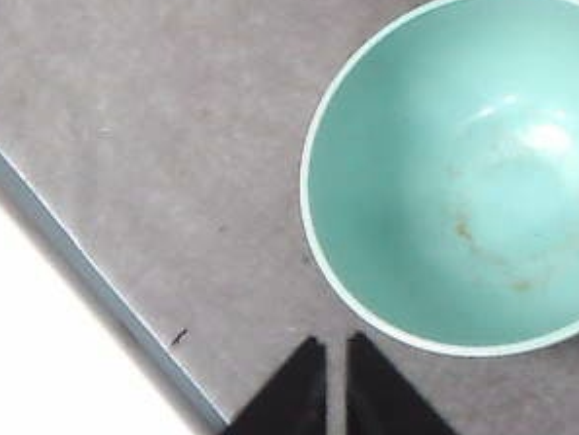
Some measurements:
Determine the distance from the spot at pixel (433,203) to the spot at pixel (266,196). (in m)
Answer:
around 0.073 m
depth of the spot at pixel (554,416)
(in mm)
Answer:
around 290 mm
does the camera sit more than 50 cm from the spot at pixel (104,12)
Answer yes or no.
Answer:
no
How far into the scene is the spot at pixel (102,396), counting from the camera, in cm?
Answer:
around 36.0 cm
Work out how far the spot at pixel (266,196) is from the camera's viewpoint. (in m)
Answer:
around 0.360 m
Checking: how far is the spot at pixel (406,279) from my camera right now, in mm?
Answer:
around 305 mm
